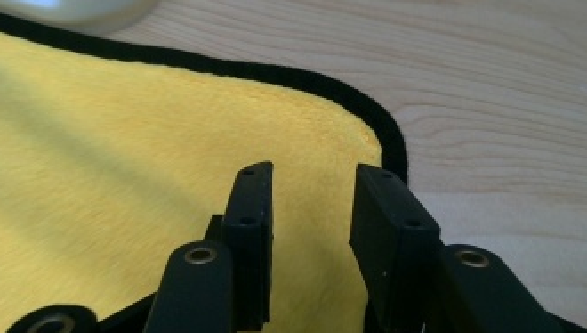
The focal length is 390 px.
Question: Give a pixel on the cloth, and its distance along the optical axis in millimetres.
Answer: (40, 148), 132 millimeters

